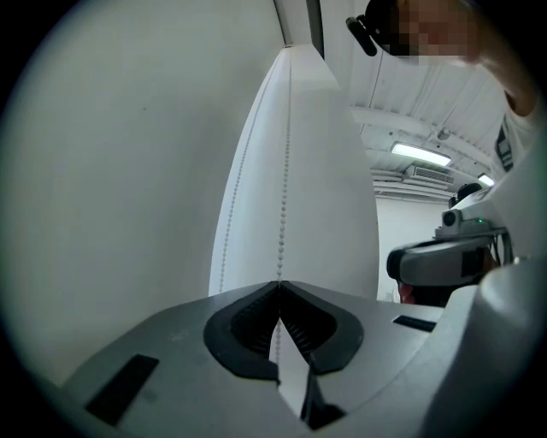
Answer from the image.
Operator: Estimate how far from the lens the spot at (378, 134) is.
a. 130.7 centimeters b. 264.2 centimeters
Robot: a. 130.7 centimeters
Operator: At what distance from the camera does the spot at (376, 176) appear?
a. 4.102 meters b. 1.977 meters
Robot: b. 1.977 meters
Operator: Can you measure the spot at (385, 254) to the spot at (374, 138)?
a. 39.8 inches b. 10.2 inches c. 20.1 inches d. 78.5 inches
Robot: d. 78.5 inches
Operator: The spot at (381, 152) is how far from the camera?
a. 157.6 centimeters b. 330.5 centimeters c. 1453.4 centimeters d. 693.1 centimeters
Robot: a. 157.6 centimeters
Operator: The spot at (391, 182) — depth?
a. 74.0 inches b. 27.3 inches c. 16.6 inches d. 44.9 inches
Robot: a. 74.0 inches
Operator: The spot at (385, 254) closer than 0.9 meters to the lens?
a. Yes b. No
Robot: b. No
